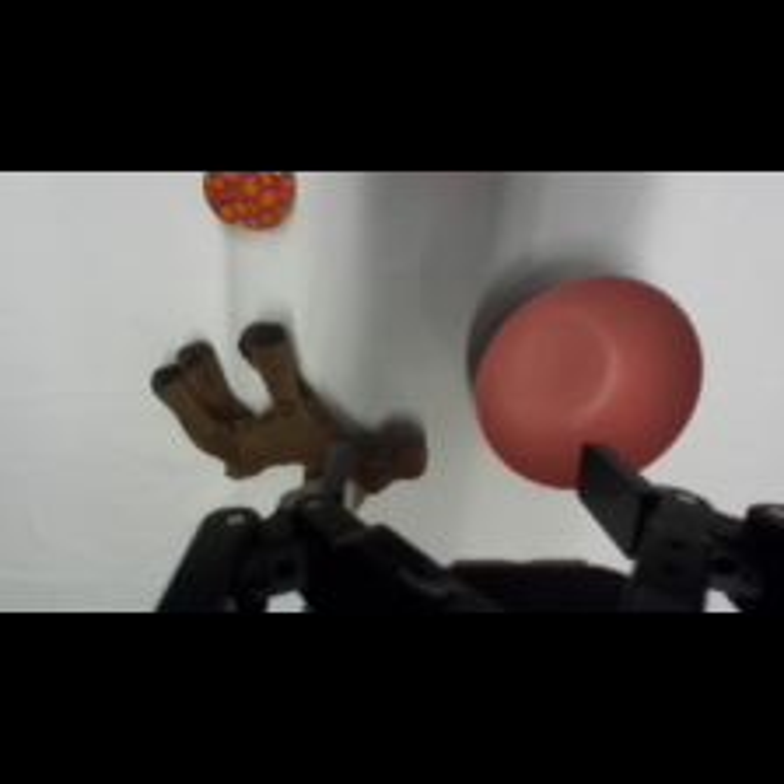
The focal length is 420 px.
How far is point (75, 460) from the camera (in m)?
0.41
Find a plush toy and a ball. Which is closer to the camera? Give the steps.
Plush toy: pixel (281, 411), depth ≈ 34.6 cm
Ball: pixel (250, 194), depth ≈ 30.8 cm
Compare the depths: 30.8 < 34.6
Answer: ball
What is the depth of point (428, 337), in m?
0.38
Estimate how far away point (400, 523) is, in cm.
43.3
